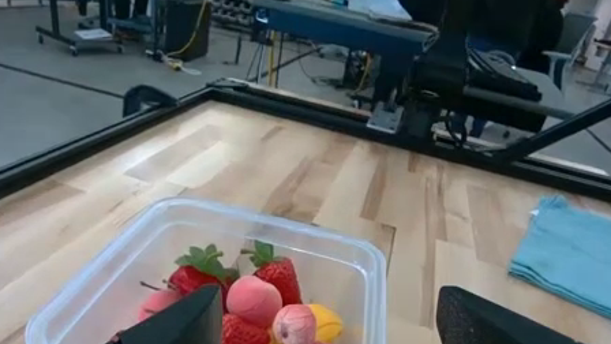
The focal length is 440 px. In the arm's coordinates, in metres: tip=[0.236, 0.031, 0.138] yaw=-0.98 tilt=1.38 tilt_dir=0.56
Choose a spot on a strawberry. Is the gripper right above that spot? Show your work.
Strawberry: pixel (277, 272)
Where the gripper would land: below the image
Gap right in the image ≈ -0.003 m
Gap up in the image ≈ 0.174 m
Image right, in the arm's axes = (cos(yaw), sin(yaw)) = (cos(-0.98), sin(-0.98)) = (0.557, -0.830)
Image up, in the arm's axes = (-sin(yaw), cos(yaw)) = (0.830, 0.557)
Move = gap right × image right + gap up × image up = -0.003 × (0.557, -0.830) + 0.174 × (0.830, 0.557) = (0.143, 0.099) m
Goal = tip + move = (0.236, 0.031) + (0.143, 0.099) = (0.379, 0.130) m
Distance to move = √(0.143² + 0.099²) = 0.174 m
Lined up (within 0.02 m)? 0.174 ≥ 0.02, so no
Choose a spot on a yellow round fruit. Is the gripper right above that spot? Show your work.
Yellow round fruit: pixel (329, 322)
Where the gripper would land: below the image
Gap right in the image ≈ 0.038 m
Gap up in the image ≈ 0.154 m
Image right, in the arm's axes = (cos(yaw), sin(yaw)) = (cos(-0.98), sin(-0.98)) = (0.557, -0.830)
Image up, in the arm's axes = (-sin(yaw), cos(yaw)) = (0.830, 0.557)
Move = gap right × image right + gap up × image up = 0.038 × (0.557, -0.830) + 0.154 × (0.830, 0.557) = (0.149, 0.054) m
Goal = tip + move = (0.236, 0.031) + (0.149, 0.054) = (0.385, 0.085) m
Distance to move = √(0.149² + 0.054²) = 0.158 m
Lined up (within 0.02 m)? 0.158 ≥ 0.02, so no
